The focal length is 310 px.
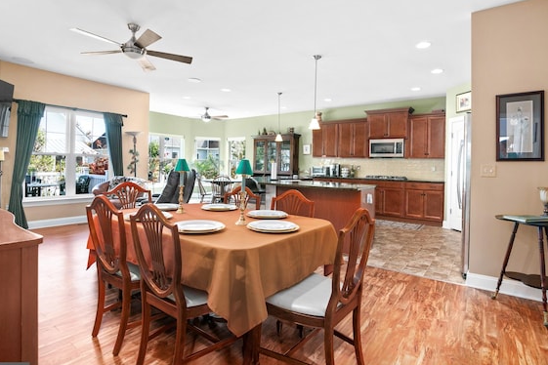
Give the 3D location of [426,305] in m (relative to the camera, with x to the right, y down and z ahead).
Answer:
(1.30, 1.05, 2.67)

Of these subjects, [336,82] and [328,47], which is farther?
[336,82]

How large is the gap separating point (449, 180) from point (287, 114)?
4.56m

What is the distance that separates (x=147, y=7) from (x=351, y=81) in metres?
3.56

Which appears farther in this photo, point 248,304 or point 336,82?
point 336,82

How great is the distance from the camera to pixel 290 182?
5.10 m

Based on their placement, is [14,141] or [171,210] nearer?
[171,210]

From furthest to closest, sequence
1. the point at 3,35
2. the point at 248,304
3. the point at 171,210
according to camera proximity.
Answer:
1. the point at 3,35
2. the point at 171,210
3. the point at 248,304

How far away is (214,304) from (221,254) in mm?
247

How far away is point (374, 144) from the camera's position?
699 centimetres

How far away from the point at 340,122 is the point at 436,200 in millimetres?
2760

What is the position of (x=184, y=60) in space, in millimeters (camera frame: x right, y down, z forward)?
(-986, -1336, 3383)

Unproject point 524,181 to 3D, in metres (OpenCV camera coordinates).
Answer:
(2.28, -0.01, 2.82)

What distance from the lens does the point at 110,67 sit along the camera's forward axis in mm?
4920

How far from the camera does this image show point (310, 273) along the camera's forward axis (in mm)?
2024

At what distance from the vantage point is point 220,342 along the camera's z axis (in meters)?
1.83

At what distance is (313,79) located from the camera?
17.7 ft

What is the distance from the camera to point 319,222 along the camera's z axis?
7.57 ft

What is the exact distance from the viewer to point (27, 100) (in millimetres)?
5011

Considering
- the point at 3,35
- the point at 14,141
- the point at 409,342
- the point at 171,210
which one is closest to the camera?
the point at 409,342

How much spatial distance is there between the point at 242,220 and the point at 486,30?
296cm

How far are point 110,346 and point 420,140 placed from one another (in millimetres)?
6288

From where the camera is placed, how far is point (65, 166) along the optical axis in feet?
18.9
